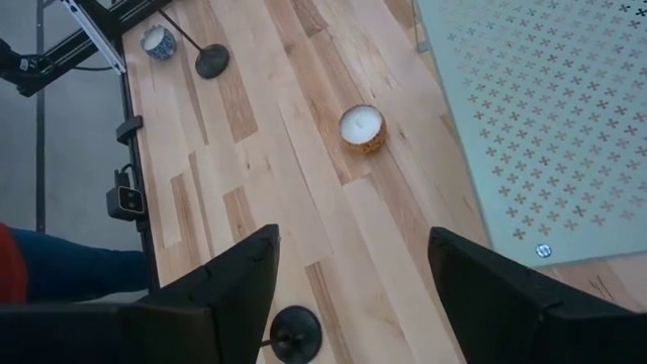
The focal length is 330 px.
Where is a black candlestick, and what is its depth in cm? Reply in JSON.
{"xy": [212, 61], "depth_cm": 58.6}
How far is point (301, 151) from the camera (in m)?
0.482
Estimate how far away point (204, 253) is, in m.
0.480
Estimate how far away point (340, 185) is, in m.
0.445
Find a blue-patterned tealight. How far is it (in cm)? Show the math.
Location: (158, 39)
Edge pixels: (147, 30), (171, 55)
Size in pixels = √((171 − 147)² + (55 − 30)²) = 35 px
Actual size ≈ 6.7 cm
Depth = focal length × actual size ÷ size in pixels = 330 × 6.7 ÷ 35 = 63.2 cm
